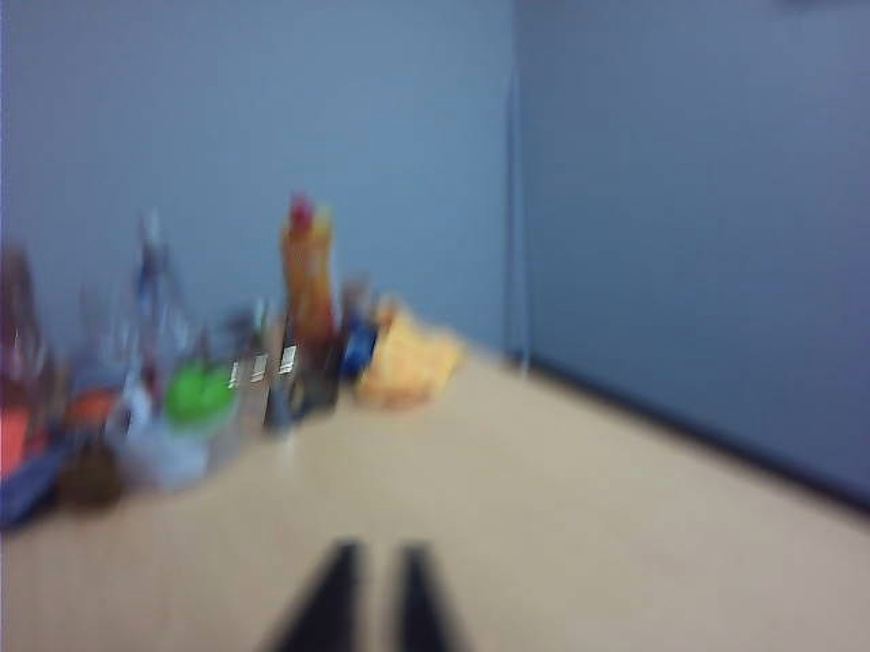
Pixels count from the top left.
The orange bottle seen at <306, 241> length? Answer: 8.7 inches
What's the minimum gripper opening that fits around the orange bottle seen at <306, 241>? Answer: 2.6 inches
Could you estimate how far the orange bottle seen at <306, 241> is from the camera? Answer: 35.5 inches
